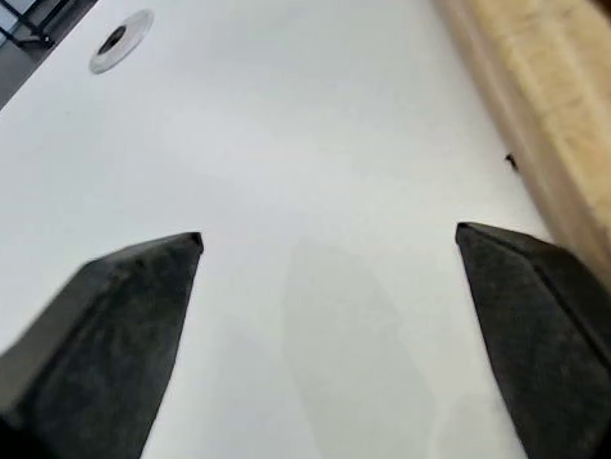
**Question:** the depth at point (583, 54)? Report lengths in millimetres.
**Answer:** roughly 76 millimetres

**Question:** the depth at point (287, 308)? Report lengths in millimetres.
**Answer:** roughly 128 millimetres

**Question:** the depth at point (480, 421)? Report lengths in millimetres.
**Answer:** roughly 89 millimetres

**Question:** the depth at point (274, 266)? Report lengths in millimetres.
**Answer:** roughly 138 millimetres

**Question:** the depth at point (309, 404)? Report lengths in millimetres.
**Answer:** roughly 111 millimetres

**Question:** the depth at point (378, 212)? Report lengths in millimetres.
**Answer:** roughly 128 millimetres

